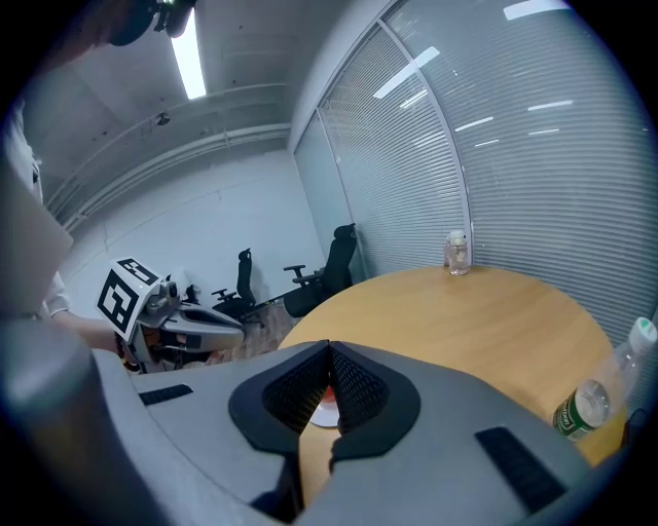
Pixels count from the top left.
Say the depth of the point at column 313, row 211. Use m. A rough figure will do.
2.26 metres

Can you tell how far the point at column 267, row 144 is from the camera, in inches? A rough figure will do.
83 inches

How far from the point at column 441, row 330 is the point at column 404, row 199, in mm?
855 millimetres

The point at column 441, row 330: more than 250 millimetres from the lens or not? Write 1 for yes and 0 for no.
1

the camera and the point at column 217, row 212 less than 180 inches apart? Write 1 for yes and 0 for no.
1

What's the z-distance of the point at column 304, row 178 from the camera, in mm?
2114 millimetres

